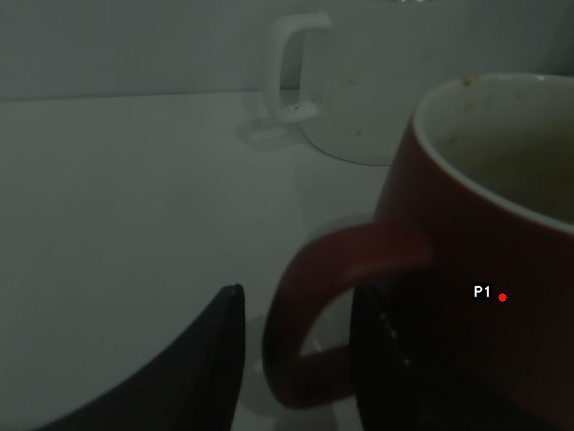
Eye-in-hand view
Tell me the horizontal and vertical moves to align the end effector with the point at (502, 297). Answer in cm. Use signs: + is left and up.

[-4.0, +2.7]

